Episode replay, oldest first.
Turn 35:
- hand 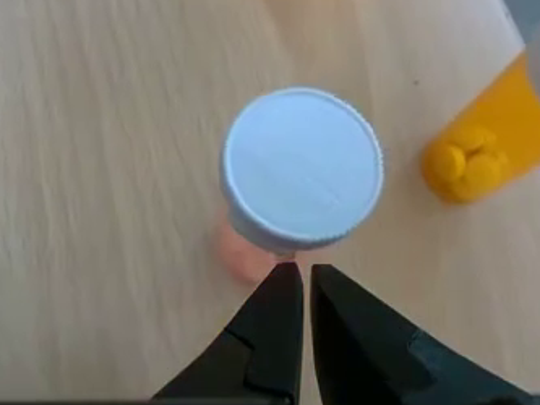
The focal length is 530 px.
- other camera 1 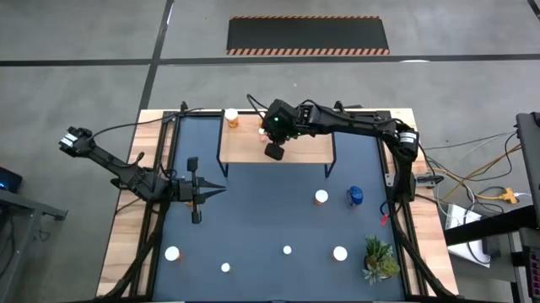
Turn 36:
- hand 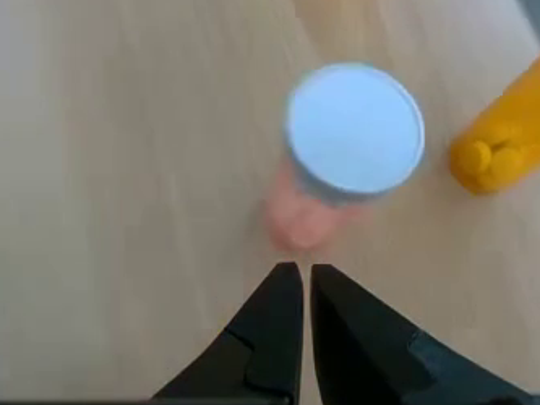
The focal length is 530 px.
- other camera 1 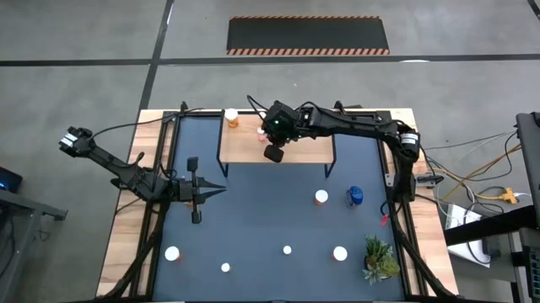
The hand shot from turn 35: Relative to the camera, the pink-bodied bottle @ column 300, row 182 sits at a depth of 0.084 m.
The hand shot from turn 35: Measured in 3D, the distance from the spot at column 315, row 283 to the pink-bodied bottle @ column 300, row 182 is 0.024 m.
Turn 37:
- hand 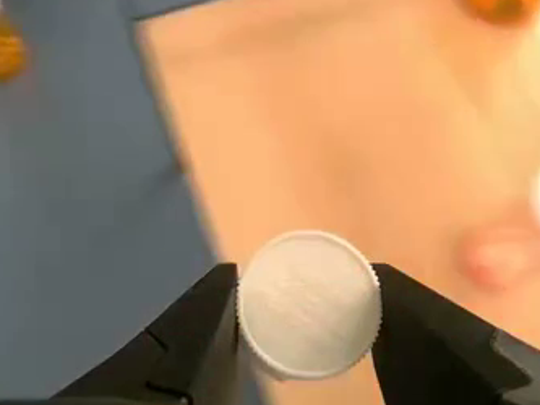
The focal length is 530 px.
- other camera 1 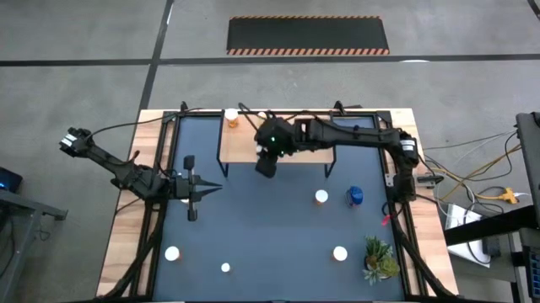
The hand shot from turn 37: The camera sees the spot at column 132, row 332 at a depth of 0.324 m.
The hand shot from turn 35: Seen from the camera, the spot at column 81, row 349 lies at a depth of 0.130 m.
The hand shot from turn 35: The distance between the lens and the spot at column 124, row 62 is 0.154 m.
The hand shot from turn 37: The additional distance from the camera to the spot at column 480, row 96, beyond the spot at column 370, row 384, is 0.039 m.
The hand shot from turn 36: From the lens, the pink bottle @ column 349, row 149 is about 0.096 m away.
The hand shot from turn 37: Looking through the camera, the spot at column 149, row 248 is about 0.342 m away.
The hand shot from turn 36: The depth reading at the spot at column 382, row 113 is 0.099 m.
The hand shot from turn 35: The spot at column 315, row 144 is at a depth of 0.086 m.
